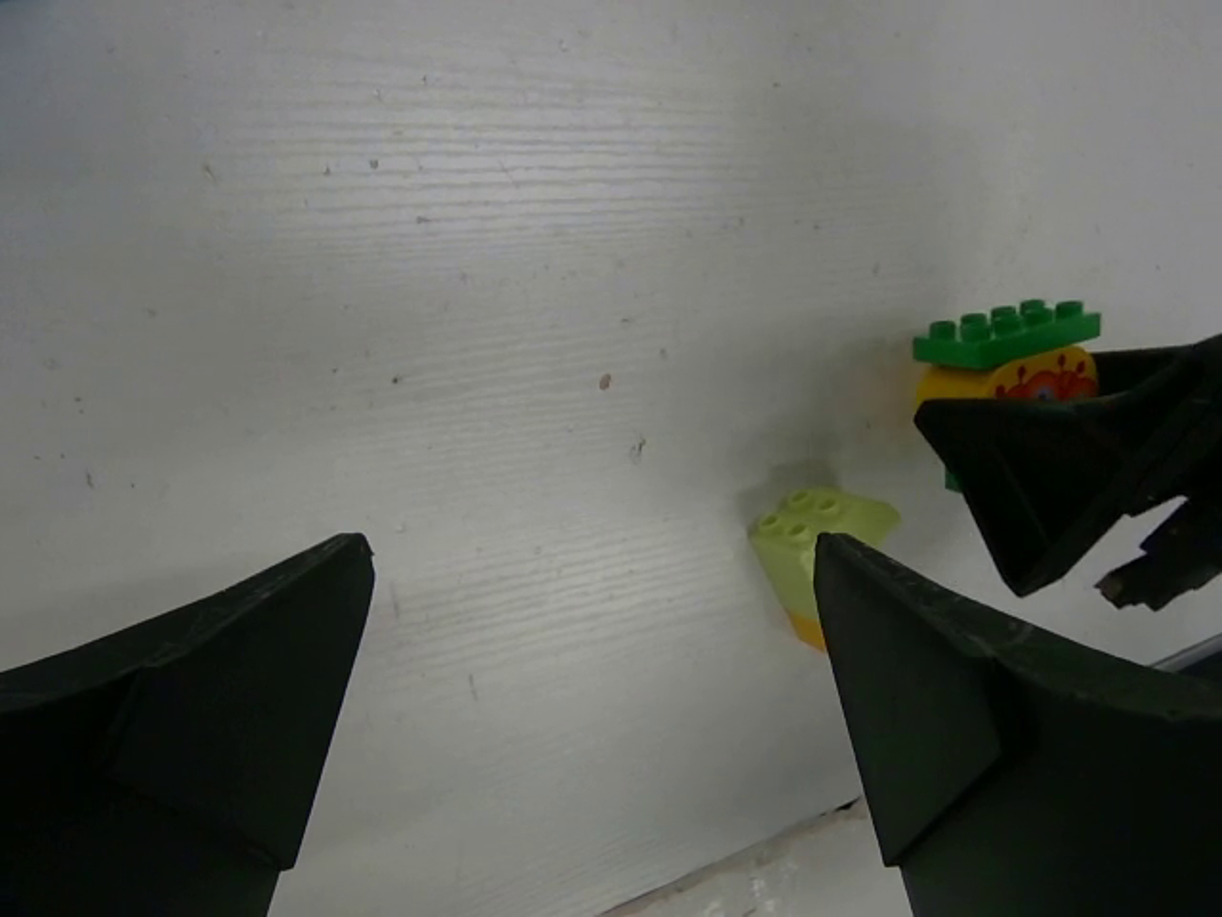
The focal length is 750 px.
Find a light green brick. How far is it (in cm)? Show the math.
Pixel: (783, 535)
Edges: (772, 586), (849, 496)
Size in pixels = √((849 - 772)² + (586 - 496)²) = 118 px
Physical size ≈ 4.6 cm
Depth = focal length · physical size / size in pixels = 750 · 4.6 / 118 = 29.2 cm
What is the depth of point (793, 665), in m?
0.31
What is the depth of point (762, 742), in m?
0.31
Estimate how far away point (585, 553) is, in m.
0.26
